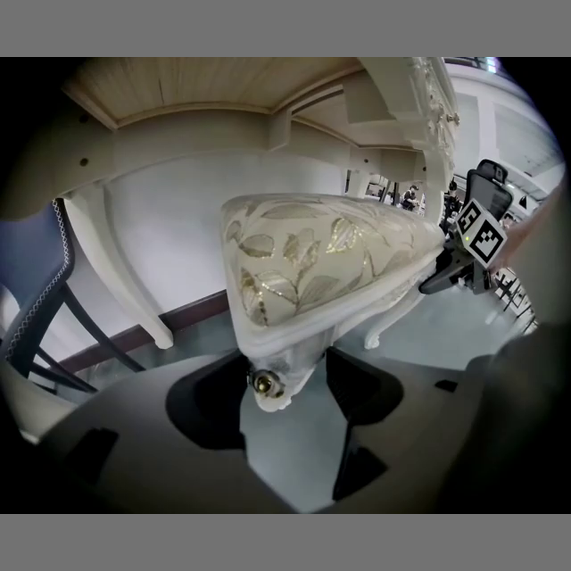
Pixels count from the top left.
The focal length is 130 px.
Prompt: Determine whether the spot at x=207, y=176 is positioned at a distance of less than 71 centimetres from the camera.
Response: Yes.

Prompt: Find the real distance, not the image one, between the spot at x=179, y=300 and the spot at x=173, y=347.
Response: Straight line: 20.7 centimetres.

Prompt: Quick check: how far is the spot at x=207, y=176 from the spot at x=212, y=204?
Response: My estimate is 9.2 centimetres.

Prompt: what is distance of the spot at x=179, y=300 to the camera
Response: 45.9 centimetres.

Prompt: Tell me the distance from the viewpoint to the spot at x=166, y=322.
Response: Approximately 45.6 centimetres.

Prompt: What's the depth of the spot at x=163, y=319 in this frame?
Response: Estimated at 44.5 centimetres.

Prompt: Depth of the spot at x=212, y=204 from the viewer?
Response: That's 36.4 centimetres.

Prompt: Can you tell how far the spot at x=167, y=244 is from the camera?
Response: Roughly 34.3 centimetres.

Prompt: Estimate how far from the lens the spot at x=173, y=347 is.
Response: Roughly 43.7 centimetres from the viewpoint.

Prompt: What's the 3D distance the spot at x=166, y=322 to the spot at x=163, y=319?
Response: Straight line: 1.8 centimetres.

